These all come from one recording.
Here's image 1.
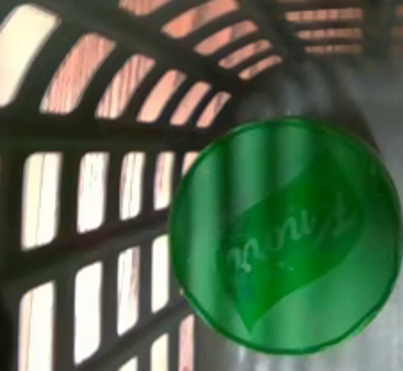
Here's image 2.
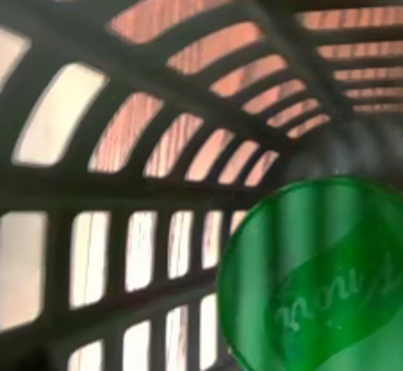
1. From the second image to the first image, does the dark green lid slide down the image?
no
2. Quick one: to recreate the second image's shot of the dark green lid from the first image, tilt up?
yes
